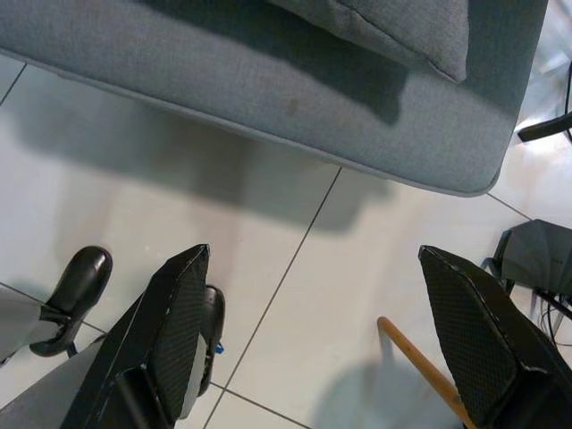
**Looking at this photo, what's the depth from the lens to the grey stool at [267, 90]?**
11.8 in

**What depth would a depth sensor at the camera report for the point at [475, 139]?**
13.3 in

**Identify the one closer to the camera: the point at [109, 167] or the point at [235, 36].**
The point at [235, 36]

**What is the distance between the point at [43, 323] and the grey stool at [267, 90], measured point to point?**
18.4 in

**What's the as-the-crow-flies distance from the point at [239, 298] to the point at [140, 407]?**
23.5 in

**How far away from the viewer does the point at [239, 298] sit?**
25.7 in

